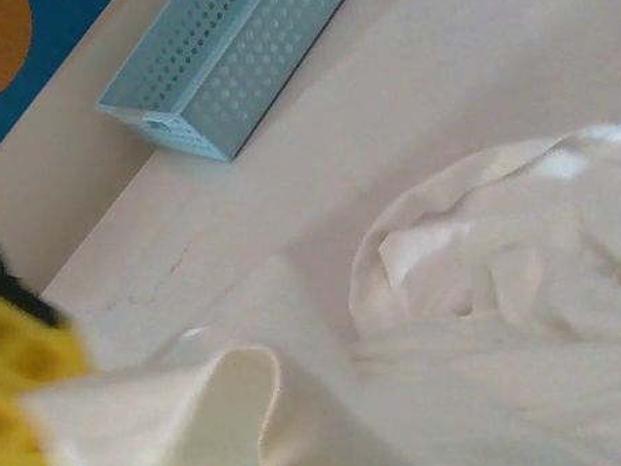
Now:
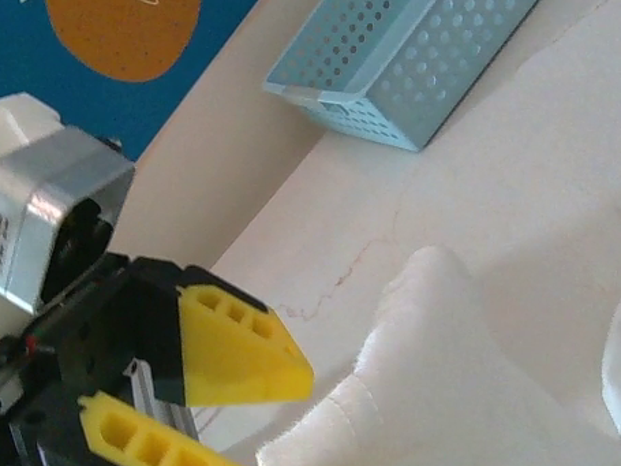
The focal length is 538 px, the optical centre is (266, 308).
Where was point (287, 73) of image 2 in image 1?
[117, 96]
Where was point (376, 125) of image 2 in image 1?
[193, 140]
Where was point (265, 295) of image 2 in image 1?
[106, 290]
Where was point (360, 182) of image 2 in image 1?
[186, 188]
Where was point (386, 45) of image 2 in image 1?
[203, 76]
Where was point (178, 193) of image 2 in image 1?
[20, 205]
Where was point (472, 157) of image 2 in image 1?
[269, 164]
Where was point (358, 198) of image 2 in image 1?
[184, 202]
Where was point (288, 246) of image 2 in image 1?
[128, 246]
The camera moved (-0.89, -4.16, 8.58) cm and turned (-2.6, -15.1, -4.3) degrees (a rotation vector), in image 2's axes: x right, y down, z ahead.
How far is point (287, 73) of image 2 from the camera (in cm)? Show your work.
Match in image 1: (117, 96)
Lens distortion: small
Corrected for the turn = (117, 96) rotated by (2.6, 15.1, 4.3) degrees = (278, 70)
Parallax in x = 278 - 287 = -9 px, too small to triangulate
Depth by eye ≈ 57.0 cm
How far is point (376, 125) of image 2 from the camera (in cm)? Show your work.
Match in image 1: (193, 140)
Lens distortion: small
Corrected for the turn = (193, 140) rotated by (2.6, 15.1, 4.3) degrees = (350, 113)
Parallax in x = 350 - 376 = -26 px
Pixels from centre = 350 - 266 = 84 px
Depth = (focal length × move right - pixels from centre × move ahead) / parallax = (538 × (-0.89) - 84 × 8.58) / (-26) = (-478.82 - 720.72) / (-26) = -1199.54 / (-26) = 46.1 cm
